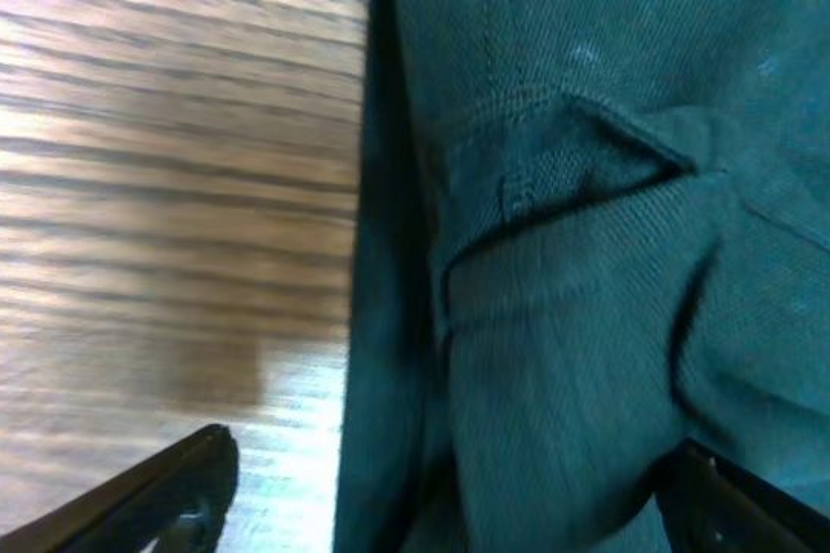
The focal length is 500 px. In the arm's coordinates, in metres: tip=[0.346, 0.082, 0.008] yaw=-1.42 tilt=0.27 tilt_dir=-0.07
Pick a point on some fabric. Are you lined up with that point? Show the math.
Fabric: pixel (650, 254)
Spot straight below the gripper: (447, 454)
Offset right in the picture ~ 0.039 m
Offset up in the picture ~ 0.039 m
Picture right, in the arm's axes = (cos(yaw), sin(yaw)) = (cos(-1.42), sin(-1.42)) = (0.150, -0.989)
Picture up, in the arm's axes = (-sin(yaw), cos(yaw)) = (0.989, 0.150)
Move = offset right * picture right + offset up * picture up = 0.039 * (0.150, -0.989) + 0.039 * (0.989, 0.150) = (0.044, -0.033) m
New position = tip + move = (0.346, 0.082) + (0.044, -0.033) = (0.390, 0.049) m
Length of the move = sqrt(0.044**2 + (-0.033)**2) = 0.055 m
Lined up (within 0.02 m)? 0.055 >= 0.02, so no
